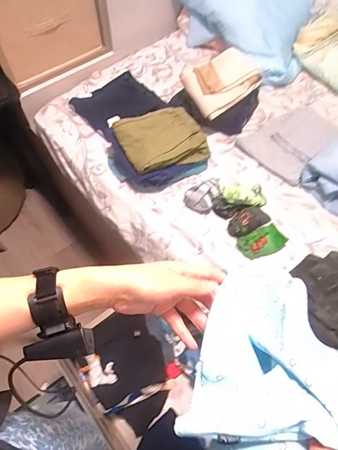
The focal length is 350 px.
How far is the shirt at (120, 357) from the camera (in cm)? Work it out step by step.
Edges: (101, 322), (145, 394)
True span ~ 24.2 cm
Apparent span = sqrt((145 - 101)**2 + (394 - 322)**2) = 84 px
Depth = focal length * true span / apparent span = 350 * 24.2 / 84 = 100.8 cm
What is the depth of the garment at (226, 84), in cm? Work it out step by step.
Edges: (191, 99), (251, 59)
True span ~ 21.8 cm
Apparent span = sqrt((251 - 191)**2 + (99 - 59)**2) = 72 px
Depth = focal length * true span / apparent span = 350 * 21.8 / 72 = 106.0 cm
